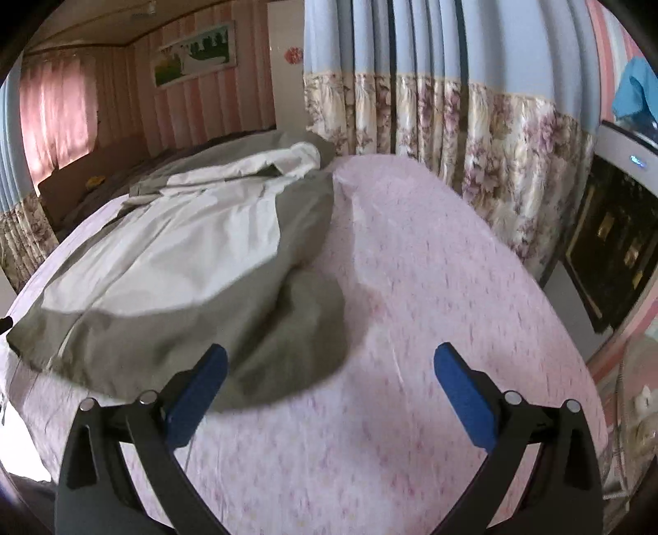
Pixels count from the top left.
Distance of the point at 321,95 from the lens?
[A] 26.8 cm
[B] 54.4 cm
B
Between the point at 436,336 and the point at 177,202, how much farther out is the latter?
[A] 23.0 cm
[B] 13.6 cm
A
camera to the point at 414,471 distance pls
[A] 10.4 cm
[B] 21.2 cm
A
